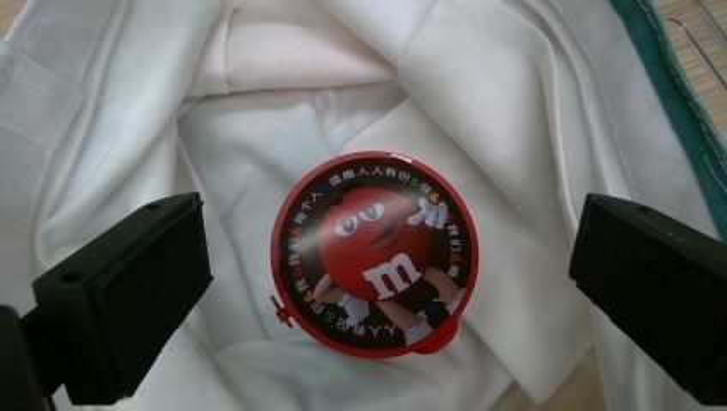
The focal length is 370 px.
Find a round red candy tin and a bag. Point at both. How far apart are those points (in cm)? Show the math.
Round red candy tin: pixel (374, 238), depth: about 11.3 cm
Bag: pixel (180, 96), depth: about 16.5 cm
Gap across the image: about 10.3 cm
Depth gap = 16.5 - 11.3 = 5.2 cm
Total distance = sqrt(gap across the image^2 + depth gap^2) = sqrt(10.3^2 + 5.2^2) = 11.5 cm
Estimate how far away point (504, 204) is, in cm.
18.9
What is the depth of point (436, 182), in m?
0.12
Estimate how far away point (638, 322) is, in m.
0.08
